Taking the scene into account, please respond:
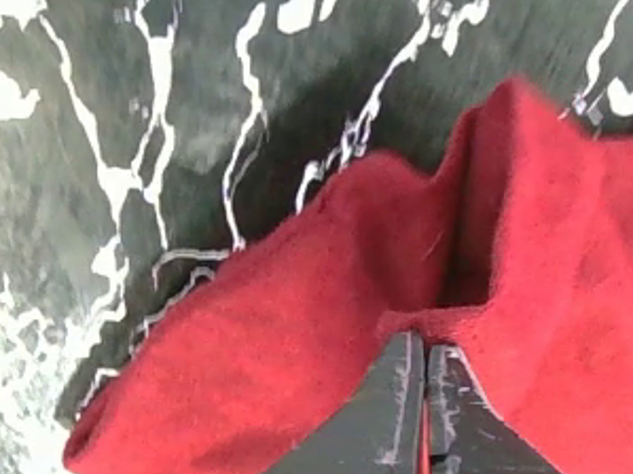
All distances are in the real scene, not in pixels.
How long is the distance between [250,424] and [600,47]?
0.155 meters

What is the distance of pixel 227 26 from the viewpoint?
221mm

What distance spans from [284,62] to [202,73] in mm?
22

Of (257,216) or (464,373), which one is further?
(257,216)

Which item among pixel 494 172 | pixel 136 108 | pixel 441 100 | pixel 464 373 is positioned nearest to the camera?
pixel 464 373

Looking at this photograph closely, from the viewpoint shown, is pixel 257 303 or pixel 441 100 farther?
pixel 441 100

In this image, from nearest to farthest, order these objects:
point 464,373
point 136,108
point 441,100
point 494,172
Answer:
point 464,373 → point 494,172 → point 136,108 → point 441,100

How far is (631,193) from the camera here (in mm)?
229

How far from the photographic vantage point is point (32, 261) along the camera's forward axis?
0.219 metres

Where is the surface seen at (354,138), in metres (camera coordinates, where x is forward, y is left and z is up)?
(0.236, -0.011, 0.028)

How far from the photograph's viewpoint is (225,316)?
0.211 m

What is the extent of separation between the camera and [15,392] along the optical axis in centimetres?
22.4

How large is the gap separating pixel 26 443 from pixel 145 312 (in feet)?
0.149

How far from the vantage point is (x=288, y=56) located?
22.6 cm

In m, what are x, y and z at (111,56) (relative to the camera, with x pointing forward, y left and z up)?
(0.215, 0.050, 0.045)

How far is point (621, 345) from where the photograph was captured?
21.1 cm

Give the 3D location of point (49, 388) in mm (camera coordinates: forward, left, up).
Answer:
(226, 68, -40)

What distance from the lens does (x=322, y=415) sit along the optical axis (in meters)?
0.218

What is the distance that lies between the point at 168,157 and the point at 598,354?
0.408 ft

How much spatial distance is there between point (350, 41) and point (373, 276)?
0.068 m

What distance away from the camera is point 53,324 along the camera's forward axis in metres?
0.223
